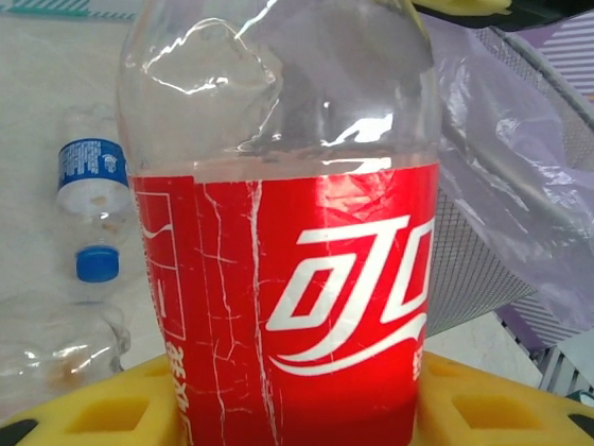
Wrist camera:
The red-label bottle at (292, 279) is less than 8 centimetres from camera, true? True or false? true
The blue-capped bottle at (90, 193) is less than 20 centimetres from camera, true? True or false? false
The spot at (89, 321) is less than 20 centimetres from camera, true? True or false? false
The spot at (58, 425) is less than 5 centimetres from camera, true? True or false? false
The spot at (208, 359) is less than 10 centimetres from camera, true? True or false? true
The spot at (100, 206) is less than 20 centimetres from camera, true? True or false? false
